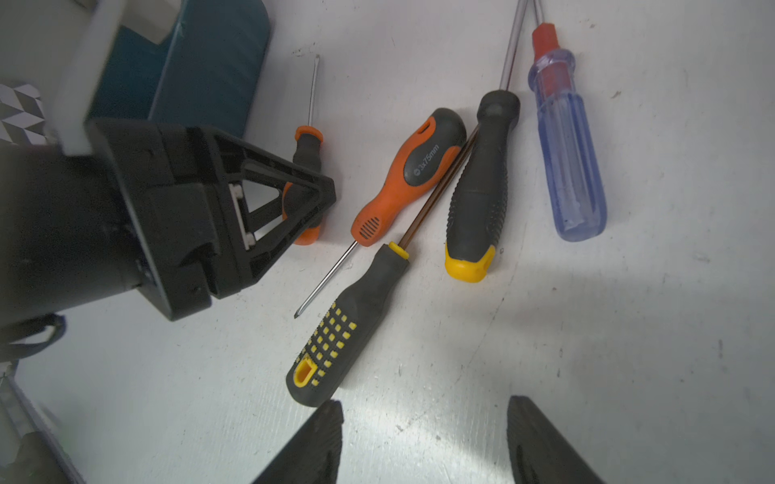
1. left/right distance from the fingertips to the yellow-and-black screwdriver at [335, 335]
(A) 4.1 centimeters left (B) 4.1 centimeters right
(A)
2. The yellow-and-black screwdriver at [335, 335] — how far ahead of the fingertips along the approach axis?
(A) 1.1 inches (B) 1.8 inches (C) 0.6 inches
(B)
